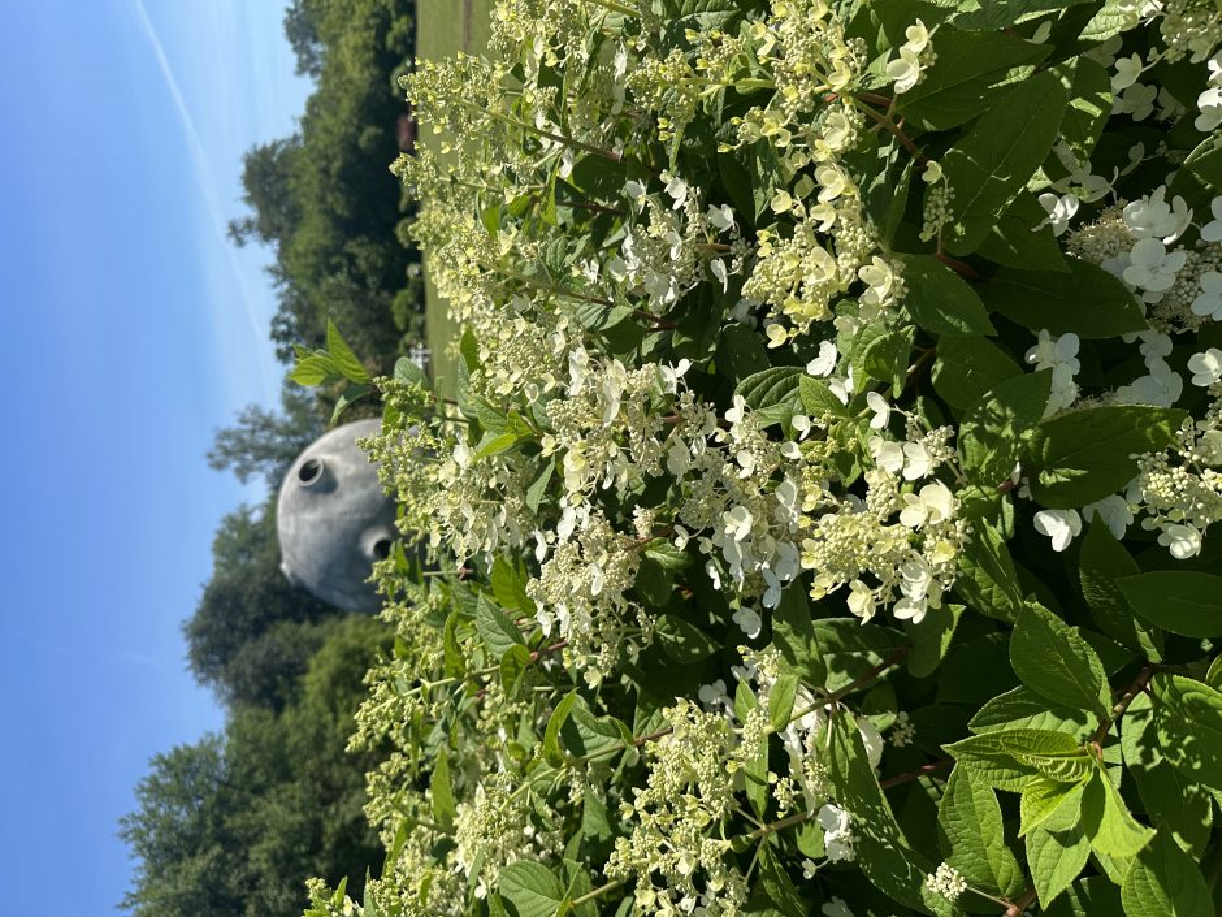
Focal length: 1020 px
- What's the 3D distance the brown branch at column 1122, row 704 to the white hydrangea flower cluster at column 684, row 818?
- 0.290 m
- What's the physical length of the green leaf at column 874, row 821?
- 0.127 m
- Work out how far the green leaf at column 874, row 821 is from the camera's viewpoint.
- 0.631 m
